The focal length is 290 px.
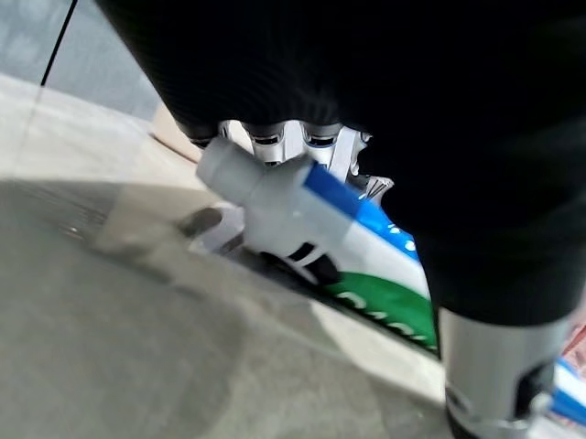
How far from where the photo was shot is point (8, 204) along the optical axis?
81 mm

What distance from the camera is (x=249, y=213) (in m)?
0.105

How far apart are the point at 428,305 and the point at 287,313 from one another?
6.4 centimetres

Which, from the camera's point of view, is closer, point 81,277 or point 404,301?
point 81,277

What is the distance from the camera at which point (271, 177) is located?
100 mm

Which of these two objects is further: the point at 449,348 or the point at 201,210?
the point at 201,210

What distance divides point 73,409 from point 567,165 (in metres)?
0.092

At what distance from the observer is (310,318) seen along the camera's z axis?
0.107 metres

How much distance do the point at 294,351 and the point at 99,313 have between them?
0.052 meters

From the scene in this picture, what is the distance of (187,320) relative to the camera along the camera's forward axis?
0.078 meters

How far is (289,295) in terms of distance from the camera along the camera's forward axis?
0.367 ft

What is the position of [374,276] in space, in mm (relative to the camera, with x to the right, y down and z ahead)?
(31, 17, 116)

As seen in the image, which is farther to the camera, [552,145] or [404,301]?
[404,301]

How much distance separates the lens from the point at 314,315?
0.363ft

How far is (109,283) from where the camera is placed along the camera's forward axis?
2.95 inches

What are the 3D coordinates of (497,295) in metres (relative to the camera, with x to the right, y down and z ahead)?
(0.043, 0.013, 0.062)

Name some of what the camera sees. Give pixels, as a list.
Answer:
- white cap [244, 184]

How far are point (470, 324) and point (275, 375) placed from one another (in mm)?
51
